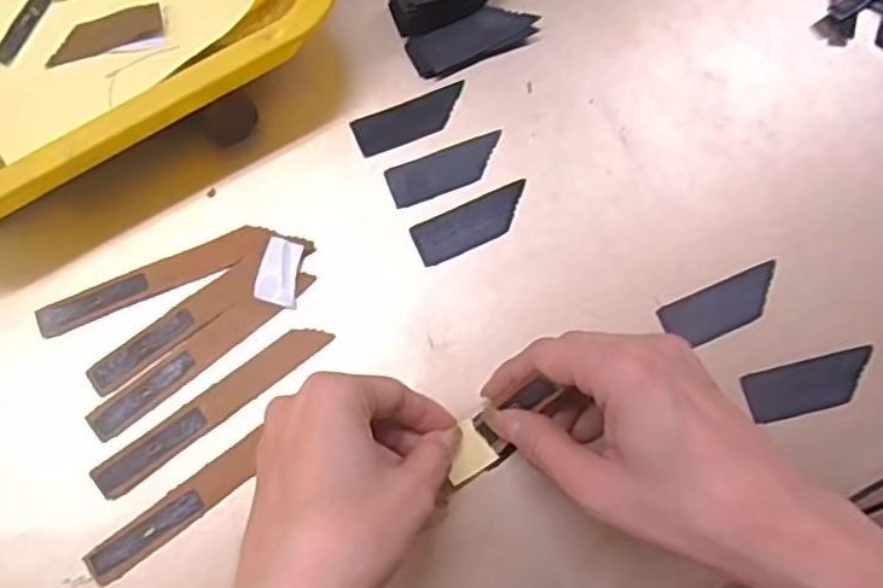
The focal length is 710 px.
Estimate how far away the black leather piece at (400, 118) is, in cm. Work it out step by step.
Opposite edges: (351, 130), (463, 88)
True size ≈ 6.5 cm
Apparent size = sqrt((463 - 351)^2 + (130 - 88)^2) = 120 px
Distance = focal length * true size / apparent size = 710 * 6.5 / 120 = 38.5 cm
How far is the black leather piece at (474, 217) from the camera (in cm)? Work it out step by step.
Opposite edges: (411, 239), (523, 189)
True size ≈ 6.3 cm
Apparent size = sqrt((523 - 411)^2 + (239 - 189)^2) = 123 px
Distance = focal length * true size / apparent size = 710 * 6.3 / 123 = 36.4 cm
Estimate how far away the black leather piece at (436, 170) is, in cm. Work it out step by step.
Opposite edges: (384, 177), (501, 133)
True size ≈ 6.6 cm
Apparent size = sqrt((501 - 384)^2 + (177 - 133)^2) = 125 px
Distance = focal length * true size / apparent size = 710 * 6.6 / 125 = 37.5 cm
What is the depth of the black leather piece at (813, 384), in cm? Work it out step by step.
Opposite edges: (740, 385), (872, 352)
True size ≈ 6.4 cm
Apparent size = sqrt((872 - 740)^2 + (385 - 352)^2) = 136 px
Distance = focal length * true size / apparent size = 710 * 6.4 / 136 = 33.4 cm
